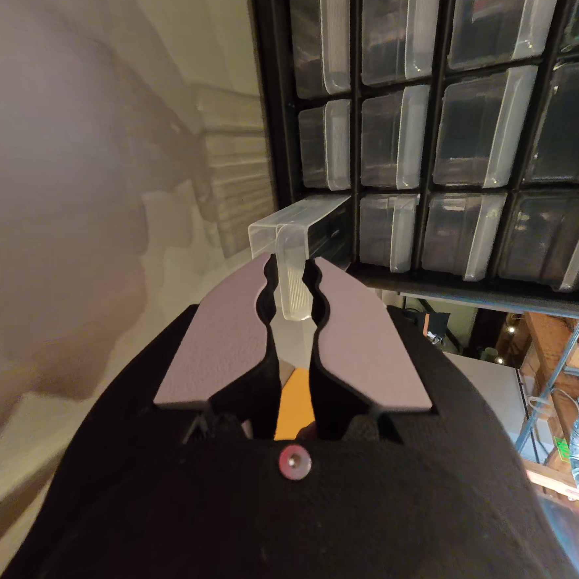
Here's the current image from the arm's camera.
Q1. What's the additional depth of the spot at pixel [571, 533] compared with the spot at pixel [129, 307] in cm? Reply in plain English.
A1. The spot at pixel [571, 533] is farther by 303.3 cm.

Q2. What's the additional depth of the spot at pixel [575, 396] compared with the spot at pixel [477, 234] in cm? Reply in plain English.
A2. The spot at pixel [575, 396] is farther by 397.0 cm.

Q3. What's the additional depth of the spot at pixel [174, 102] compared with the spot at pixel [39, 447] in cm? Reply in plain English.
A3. The spot at pixel [174, 102] is farther by 2.3 cm.

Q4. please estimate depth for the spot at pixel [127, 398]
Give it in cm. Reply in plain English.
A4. Roughly 6.5 cm.

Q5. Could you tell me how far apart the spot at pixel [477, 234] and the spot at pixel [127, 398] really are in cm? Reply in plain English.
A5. I get 18.8 cm.

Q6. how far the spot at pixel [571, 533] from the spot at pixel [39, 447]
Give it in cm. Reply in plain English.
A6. They're about 534.7 cm apart.

